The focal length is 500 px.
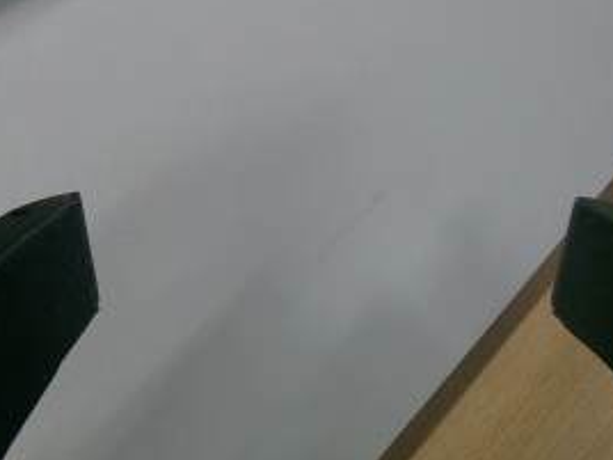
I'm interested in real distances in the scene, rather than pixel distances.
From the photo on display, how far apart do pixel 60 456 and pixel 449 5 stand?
0.610 feet

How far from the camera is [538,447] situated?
0.424ft

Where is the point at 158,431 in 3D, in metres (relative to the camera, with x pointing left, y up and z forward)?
(0.035, -0.048, 0.117)

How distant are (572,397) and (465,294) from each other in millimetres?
41

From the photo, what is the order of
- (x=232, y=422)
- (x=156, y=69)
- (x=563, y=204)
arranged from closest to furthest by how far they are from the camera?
(x=232, y=422) → (x=563, y=204) → (x=156, y=69)

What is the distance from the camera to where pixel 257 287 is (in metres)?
0.13

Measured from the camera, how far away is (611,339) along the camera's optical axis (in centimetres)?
7.5

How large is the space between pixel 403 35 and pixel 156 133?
0.09m

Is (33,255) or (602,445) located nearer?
(33,255)

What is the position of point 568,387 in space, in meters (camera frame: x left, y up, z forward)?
(-0.070, -0.043, 0.135)

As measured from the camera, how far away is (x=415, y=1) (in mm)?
183

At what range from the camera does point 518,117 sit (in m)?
0.16

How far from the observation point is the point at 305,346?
0.12 meters

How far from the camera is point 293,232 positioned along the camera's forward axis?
0.461 feet

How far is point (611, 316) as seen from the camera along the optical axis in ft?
0.24

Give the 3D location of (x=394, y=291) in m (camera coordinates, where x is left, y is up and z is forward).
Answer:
(-0.023, -0.016, 0.131)

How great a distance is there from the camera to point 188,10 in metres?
0.19

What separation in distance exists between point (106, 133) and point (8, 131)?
0.04m

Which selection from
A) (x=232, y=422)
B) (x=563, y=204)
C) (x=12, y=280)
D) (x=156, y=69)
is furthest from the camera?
(x=156, y=69)

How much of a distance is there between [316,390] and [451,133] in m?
0.09

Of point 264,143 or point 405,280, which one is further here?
point 264,143

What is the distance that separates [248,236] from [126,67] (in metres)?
0.08

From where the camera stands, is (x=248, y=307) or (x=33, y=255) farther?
(x=248, y=307)
